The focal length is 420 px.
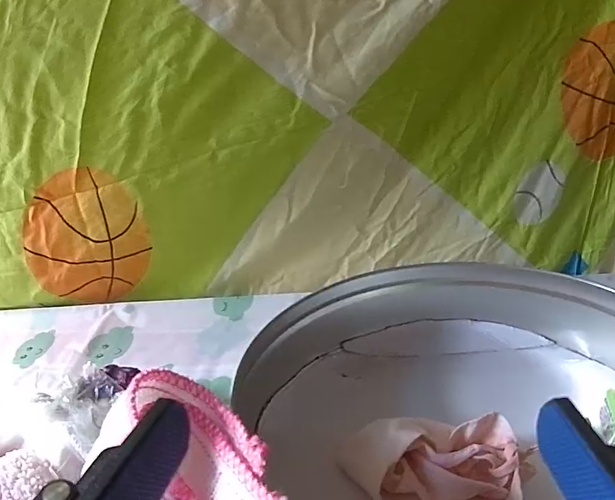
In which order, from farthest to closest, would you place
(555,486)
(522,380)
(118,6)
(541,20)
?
1. (541,20)
2. (118,6)
3. (522,380)
4. (555,486)

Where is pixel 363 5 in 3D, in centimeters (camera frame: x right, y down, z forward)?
(4.0, -20.5, 30.8)

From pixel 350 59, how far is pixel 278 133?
8.7 centimetres

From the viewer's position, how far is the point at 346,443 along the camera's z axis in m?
0.204

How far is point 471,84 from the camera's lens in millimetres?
354

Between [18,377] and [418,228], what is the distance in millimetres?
408

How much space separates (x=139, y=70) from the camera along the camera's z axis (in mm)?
311

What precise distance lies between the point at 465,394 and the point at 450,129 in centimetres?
24.5

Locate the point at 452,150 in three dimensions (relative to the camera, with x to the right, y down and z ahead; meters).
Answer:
(0.137, -0.098, 0.379)

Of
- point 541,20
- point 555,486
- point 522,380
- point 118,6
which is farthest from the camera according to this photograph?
point 541,20

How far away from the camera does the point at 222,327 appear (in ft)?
1.209

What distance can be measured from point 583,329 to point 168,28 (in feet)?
1.331

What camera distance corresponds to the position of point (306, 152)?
0.361m

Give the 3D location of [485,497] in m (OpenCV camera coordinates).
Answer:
(0.080, 0.115, 0.158)

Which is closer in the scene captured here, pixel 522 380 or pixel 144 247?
pixel 522 380

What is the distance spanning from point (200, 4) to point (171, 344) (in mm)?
286

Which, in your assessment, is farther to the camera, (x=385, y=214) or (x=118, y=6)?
(x=385, y=214)

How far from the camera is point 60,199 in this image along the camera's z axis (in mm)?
346

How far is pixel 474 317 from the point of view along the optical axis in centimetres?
31.2

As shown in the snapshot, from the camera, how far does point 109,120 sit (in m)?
0.323

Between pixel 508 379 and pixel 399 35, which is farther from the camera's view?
pixel 399 35

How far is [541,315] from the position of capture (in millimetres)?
285

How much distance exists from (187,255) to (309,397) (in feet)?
0.676
